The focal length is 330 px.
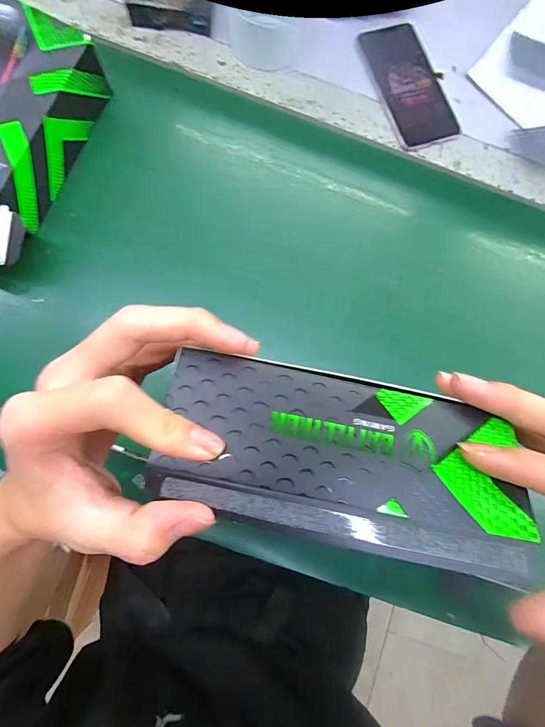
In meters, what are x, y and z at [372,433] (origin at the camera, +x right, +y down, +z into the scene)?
(0.044, 0.031, 0.144)

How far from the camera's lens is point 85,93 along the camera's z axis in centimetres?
31.9

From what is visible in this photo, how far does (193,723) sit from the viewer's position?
25.7 cm

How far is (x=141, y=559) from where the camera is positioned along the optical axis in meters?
0.12

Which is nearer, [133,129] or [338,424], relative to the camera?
[338,424]

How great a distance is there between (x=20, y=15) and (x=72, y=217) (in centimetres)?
17.1

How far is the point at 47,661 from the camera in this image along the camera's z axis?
282 millimetres

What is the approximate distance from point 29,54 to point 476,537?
19.05 inches

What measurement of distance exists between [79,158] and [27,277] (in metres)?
0.13

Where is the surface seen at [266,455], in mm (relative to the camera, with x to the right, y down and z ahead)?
(-2, 38, 137)

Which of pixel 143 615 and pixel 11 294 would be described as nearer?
pixel 11 294

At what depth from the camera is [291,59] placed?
0.38 metres

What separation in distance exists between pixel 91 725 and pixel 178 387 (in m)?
0.28

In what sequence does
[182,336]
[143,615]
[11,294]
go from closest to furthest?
[182,336] < [11,294] < [143,615]

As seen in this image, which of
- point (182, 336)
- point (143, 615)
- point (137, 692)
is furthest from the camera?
point (143, 615)

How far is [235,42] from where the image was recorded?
14.66 inches

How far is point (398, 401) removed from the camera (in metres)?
0.15

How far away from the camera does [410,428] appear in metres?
0.15

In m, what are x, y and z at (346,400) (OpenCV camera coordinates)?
(0.033, 0.017, 0.148)

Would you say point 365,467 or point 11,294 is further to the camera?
point 11,294

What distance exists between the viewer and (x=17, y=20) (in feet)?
0.97

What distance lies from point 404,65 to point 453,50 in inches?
2.93

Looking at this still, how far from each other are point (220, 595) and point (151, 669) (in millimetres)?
92
